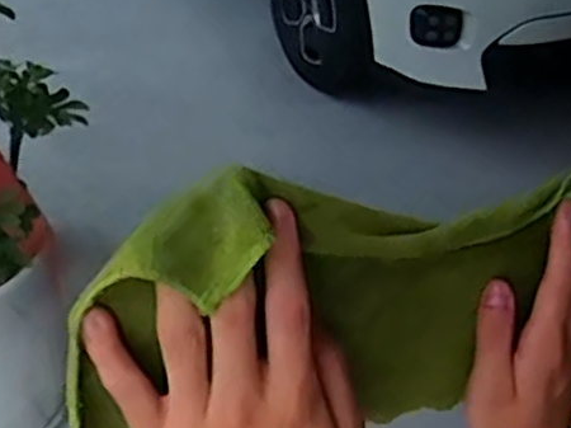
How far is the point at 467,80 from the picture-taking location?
279.1cm

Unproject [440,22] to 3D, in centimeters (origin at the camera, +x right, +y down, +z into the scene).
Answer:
(50.4, -62.1, 260.4)

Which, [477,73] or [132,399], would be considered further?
[477,73]

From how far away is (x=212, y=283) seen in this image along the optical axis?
1.012ft

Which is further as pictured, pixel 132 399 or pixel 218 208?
pixel 132 399

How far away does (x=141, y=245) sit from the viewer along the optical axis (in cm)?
29.4

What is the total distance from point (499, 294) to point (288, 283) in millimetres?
153

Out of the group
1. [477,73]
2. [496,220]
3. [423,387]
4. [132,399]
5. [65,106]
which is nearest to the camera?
[132,399]

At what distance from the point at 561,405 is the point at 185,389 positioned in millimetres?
220

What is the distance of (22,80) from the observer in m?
1.647

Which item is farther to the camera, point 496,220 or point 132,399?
point 496,220

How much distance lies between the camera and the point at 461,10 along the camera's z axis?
8.662 feet

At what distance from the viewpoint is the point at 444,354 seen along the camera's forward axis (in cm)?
44.0

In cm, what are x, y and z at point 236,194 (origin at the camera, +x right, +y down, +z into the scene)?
(-1.7, -0.7, 30.0)

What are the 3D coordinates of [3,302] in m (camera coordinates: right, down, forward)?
(-0.532, 0.166, 1.624)

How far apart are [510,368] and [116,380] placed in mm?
210

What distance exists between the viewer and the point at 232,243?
11.80 inches

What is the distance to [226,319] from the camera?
12.53 inches

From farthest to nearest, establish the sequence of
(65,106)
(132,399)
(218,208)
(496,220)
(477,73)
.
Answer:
(477,73) > (65,106) > (496,220) > (132,399) > (218,208)

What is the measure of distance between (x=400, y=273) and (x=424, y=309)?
0.027 metres

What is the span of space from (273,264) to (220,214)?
0.115 feet

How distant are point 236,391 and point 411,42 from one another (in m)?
2.474

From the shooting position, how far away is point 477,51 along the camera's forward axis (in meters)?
2.759
